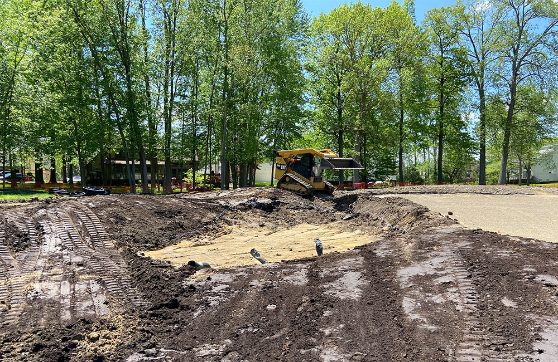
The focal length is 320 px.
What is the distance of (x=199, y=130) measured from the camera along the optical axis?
27.8 meters

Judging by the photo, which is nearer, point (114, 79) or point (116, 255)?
point (116, 255)

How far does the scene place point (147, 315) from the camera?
4.16m

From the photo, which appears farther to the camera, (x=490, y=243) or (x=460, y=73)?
(x=460, y=73)

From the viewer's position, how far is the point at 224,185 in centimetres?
2331

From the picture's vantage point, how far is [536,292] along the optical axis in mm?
4113

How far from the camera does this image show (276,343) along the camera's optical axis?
3457 mm

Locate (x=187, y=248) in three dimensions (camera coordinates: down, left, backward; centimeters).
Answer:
(175, 238, -841)

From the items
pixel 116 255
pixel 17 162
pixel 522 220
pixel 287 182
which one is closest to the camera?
pixel 116 255

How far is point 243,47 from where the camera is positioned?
21.9 meters

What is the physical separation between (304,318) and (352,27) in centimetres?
2750

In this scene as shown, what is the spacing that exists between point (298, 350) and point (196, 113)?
24.7m

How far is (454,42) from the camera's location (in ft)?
97.4

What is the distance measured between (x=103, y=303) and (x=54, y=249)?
119 inches

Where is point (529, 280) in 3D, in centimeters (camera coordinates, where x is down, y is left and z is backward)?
(137, -343, -443)

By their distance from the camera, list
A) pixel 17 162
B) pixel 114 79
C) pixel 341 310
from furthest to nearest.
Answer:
1. pixel 17 162
2. pixel 114 79
3. pixel 341 310

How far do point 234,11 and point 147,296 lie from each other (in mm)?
23326

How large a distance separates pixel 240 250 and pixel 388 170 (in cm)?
3625

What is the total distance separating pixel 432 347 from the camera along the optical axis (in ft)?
10.8

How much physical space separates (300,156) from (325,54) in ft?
49.0

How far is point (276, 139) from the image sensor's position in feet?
91.9

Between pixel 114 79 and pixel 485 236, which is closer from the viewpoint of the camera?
pixel 485 236

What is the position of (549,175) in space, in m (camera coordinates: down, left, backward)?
(-0.93, -42.80, -50.97)
